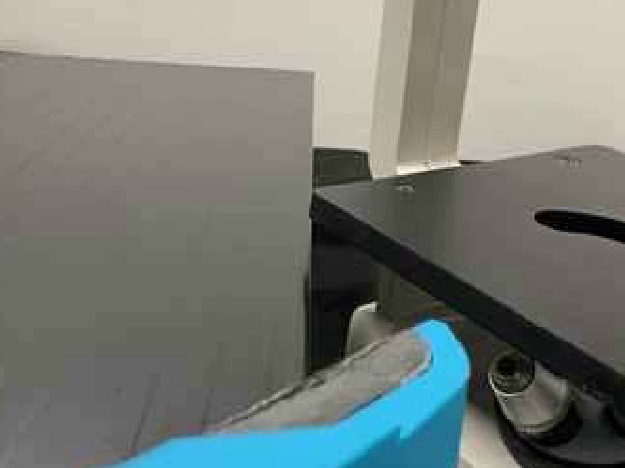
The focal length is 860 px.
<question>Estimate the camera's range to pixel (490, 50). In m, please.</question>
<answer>1.050 m</answer>
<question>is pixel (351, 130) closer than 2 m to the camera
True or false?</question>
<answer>true</answer>
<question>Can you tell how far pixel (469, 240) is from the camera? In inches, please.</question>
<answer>12.4 in</answer>
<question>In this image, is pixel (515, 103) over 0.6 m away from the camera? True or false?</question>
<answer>true</answer>
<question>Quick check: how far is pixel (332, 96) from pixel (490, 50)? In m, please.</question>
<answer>0.203 m</answer>
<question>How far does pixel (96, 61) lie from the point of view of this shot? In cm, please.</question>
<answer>74.9 cm</answer>
